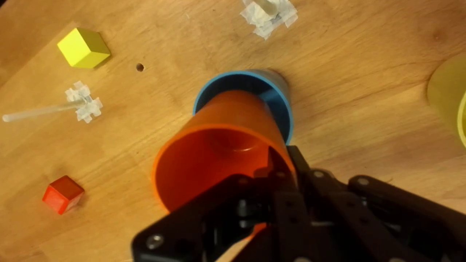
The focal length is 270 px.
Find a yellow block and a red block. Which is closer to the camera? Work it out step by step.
Yellow block: at (85, 50), depth ≈ 28.1 cm
Red block: at (63, 192), depth ≈ 37.3 cm
Depths: 28.1 < 37.3
Closer: yellow block
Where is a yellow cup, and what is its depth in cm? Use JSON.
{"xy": [447, 83], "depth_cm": 18.7}
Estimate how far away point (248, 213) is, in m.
0.12
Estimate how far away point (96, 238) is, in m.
0.42
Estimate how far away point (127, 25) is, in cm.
29.1
